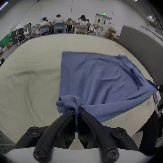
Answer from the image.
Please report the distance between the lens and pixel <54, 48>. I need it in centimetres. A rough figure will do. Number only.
43

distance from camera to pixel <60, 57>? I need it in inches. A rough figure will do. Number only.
14

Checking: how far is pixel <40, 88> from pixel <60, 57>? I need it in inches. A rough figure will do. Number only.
9

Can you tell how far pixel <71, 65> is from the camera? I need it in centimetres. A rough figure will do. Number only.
30

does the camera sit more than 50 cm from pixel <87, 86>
no

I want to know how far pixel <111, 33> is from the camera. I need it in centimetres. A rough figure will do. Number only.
379

